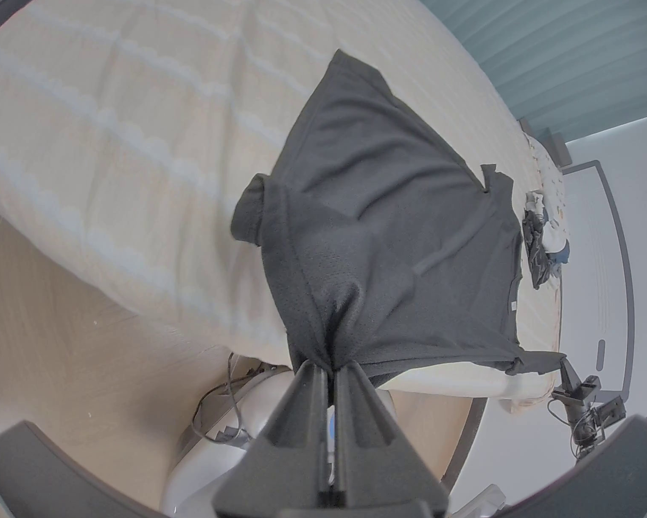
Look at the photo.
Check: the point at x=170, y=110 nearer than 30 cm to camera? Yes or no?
yes
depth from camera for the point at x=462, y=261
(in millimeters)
298
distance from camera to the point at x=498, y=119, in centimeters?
62.0
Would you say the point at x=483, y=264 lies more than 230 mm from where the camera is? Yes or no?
yes
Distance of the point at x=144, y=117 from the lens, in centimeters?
12.2
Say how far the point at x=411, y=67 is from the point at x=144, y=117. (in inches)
18.3
